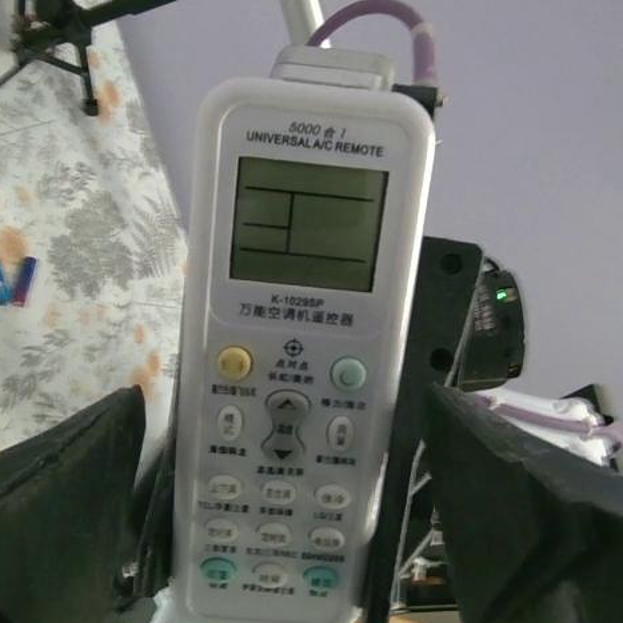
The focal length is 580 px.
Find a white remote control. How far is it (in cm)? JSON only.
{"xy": [315, 152], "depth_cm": 11.5}
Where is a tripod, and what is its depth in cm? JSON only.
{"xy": [40, 36], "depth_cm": 46.3}
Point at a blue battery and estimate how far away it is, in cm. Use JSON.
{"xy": [0, 292], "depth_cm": 42.1}
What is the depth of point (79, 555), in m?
0.101
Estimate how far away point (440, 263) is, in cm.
18.6
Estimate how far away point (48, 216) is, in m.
0.499
